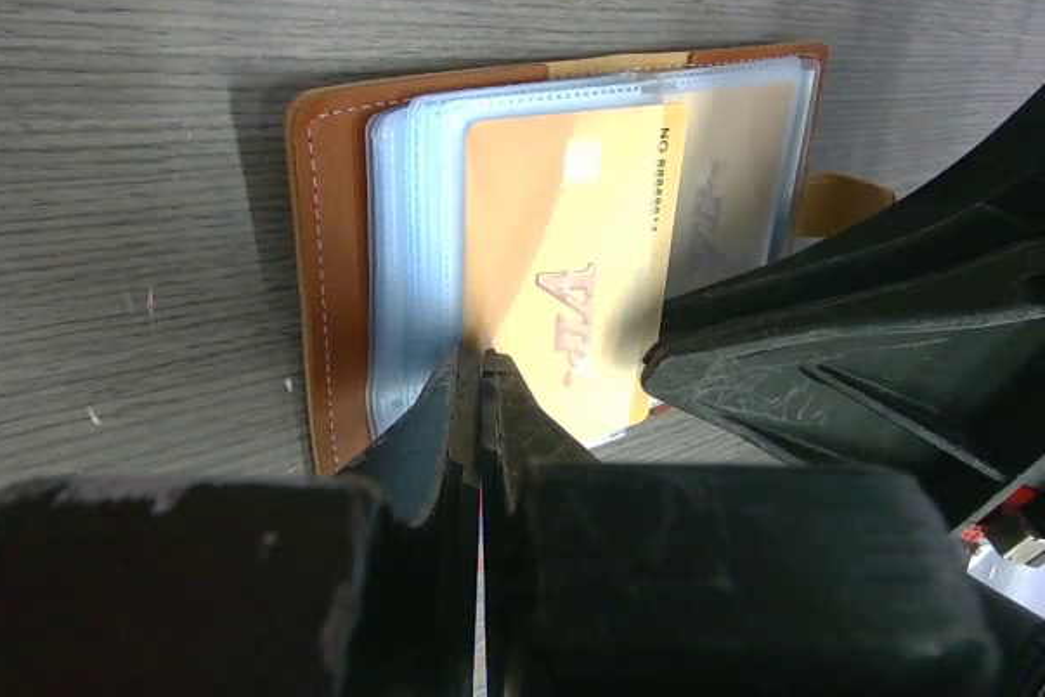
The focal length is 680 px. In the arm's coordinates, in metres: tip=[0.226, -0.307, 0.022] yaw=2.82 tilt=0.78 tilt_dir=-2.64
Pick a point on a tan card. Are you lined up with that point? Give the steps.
Tan card: at (572, 193)
Going straight down, the gripper lands at: (452, 351)
Gap right in the image ≈ 0.022 m
Gap up in the image ≈ 0.037 m
Image right, in the arm's axes = (cos(yaw), sin(yaw)) = (cos(2.82), sin(2.82)) = (-0.949, 0.316)
Image up, in the arm's axes = (-sin(yaw), cos(yaw)) = (-0.316, -0.949)
Move = gap right × image right + gap up × image up = 0.022 × (-0.949, 0.316) + 0.037 × (-0.316, -0.949) = (-0.033, -0.028) m
Goal = tip + move = (0.226, -0.307) + (-0.033, -0.028) = (0.193, -0.335) m
Length of the move = √((-0.033)² + (-0.028)²) = 0.043 m
Lined up (within 0.02 m)? 0.043 ≥ 0.02, so no
